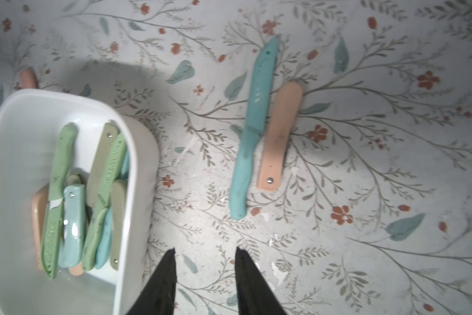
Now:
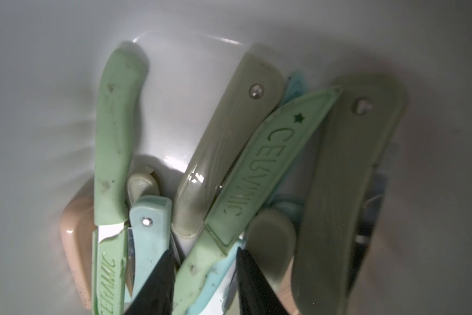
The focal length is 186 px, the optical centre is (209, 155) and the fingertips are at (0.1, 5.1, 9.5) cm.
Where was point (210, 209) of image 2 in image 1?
[98, 185]
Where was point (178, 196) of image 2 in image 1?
[87, 183]
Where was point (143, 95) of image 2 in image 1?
[76, 143]
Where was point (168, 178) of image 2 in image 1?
[84, 176]
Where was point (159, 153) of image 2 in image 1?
[82, 166]
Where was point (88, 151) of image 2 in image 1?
[50, 167]
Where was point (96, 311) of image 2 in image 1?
[42, 255]
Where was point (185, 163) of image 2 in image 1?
[90, 169]
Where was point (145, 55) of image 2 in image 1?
[77, 126]
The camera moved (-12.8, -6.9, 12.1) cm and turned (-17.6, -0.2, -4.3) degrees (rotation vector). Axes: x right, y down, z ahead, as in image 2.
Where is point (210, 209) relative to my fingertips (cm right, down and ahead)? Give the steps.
Match in image 1: (98, 185)
Lens distortion: small
Corrected for the turn = (98, 185) rotated by (17.6, 0.2, 4.3) degrees = (99, 119)
Parallax in x = 99 − 210 = -111 px
Pixels from centre = 99 − 209 = -110 px
Depth = (focal length × move right − pixels from centre × move ahead) ÷ parallax = (186 × (-12.8) − (-110) × 12.1) ÷ (-111) = (-2380.8 − (-1331)) ÷ (-111) = -1049.8 ÷ (-111) = 9.5 cm
Right of the camera ≈ 0.1 cm
Down from the camera ≈ 2.6 cm
Offset = (right, down, depth) − fingertips = (0.1, 2.6, 9.5) − (0.1, 5.1, 9.5) = (0.0, -2.5, 0.0) cm
Is that point where the fingertips would close? no
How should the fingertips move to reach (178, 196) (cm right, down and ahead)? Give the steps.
Match in image 1: (87, 183)
Lens distortion: small
Corrected for the turn = (87, 183) rotated by (17.6, 0.2, 4.3) degrees = (87, 116)
Parallax in x = 87 − 178 = -91 px
Pixels from centre = 87 − 209 = -122 px
Depth = (focal length × move right − pixels from centre × move ahead) ÷ parallax = (186 × (-12.8) − (-122) × 12.1) ÷ (-91) = (-2380.8 − (-1476.2)) ÷ (-91) = -904.6 ÷ (-91) = 9.9 cm
Right of the camera ≈ -1.6 cm
Down from the camera ≈ 2.0 cm
Offset = (right, down, depth) − fingertips = (-1.6, 2.0, 9.9) − (0.1, 5.1, 9.5) = (-1.7, -3.1, 0.4) cm
Is that point where the fingertips would close? no
